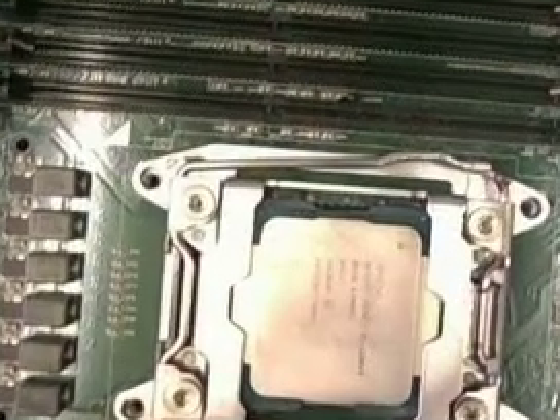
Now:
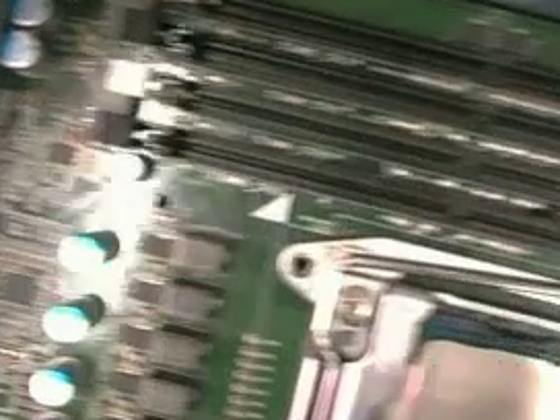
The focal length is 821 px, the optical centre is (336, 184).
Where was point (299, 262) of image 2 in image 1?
[147, 177]
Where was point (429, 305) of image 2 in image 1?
[263, 193]
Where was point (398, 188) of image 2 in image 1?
[223, 98]
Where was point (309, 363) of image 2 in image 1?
[170, 261]
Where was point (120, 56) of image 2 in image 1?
out of view
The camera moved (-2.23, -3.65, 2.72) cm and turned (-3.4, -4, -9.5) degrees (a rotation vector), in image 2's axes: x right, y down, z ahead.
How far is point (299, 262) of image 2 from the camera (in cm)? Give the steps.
Match in image 1: (147, 177)
Lens distortion: small
With the camera's turn undone = (147, 177) rotated by (3.4, 4, 9.5) degrees = (213, 103)
Shift in y = 103 - 262 = -159 px
Pixels from centre = 103 - 184 = -81 px
Depth = (focal length * move down - pixels from centre * move ahead) / shift = (821 * (-3.65) - (-81) * 2.72) / (-159) = (-2996.65 - (-220.32)) / (-159) = -2776.33 / (-159) = 17.5 cm
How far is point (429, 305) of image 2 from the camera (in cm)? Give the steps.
Match in image 1: (263, 193)
Lens distortion: small
With the camera's turn undone = (263, 193) rotated by (3.4, 4, 9.5) degrees = (324, 137)
Shift in y = 137 - 305 = -168 px
Pixels from centre = 137 - 184 = -47 px
Depth = (focal length * move down - pixels from centre * move ahead) / shift = (821 * (-3.65) - (-47) * 2.72) / (-168) = (-2996.65 - (-127.84)) / (-168) = -2868.81 / (-168) = 17.1 cm
